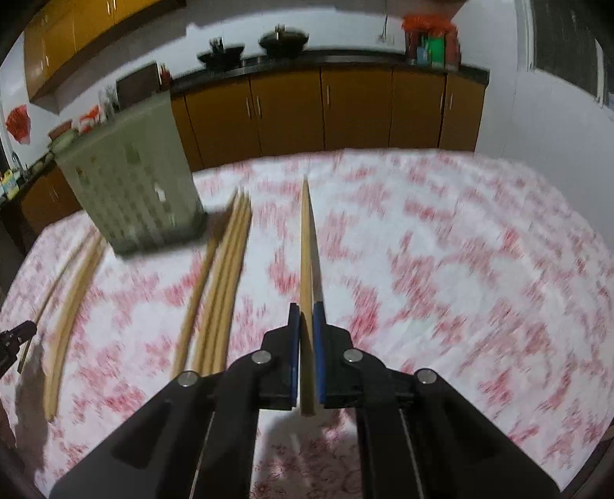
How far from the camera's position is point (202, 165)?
1.32 metres

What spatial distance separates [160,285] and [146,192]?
0.09 metres

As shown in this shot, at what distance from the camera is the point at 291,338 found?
9.2 centimetres

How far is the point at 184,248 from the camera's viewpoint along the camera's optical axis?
0.22 meters

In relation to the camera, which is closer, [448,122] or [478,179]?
[478,179]

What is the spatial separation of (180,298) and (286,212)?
0.14 meters

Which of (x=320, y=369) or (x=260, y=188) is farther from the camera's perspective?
(x=260, y=188)

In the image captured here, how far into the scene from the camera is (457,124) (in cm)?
123.3

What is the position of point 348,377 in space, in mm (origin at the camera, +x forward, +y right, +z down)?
(72, 14, 43)

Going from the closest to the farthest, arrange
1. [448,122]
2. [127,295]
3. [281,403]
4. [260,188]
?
[281,403] < [127,295] < [260,188] < [448,122]

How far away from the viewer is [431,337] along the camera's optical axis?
0.459ft

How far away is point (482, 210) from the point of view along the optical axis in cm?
23.7

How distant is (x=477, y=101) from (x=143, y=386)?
6.427 ft

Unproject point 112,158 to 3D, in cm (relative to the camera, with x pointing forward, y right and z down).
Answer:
(14.5, -16.9, -8.0)

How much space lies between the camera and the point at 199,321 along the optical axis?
0.540 feet

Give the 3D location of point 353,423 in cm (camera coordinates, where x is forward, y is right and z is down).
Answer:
(10.9, 2.7, 9.9)

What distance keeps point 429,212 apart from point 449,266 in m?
0.08

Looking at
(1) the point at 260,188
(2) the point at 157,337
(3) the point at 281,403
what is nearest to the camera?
(3) the point at 281,403

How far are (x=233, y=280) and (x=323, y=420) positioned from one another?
12.6cm

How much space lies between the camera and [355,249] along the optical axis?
0.21m

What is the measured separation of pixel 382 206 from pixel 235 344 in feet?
0.65

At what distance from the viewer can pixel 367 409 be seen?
5.5cm
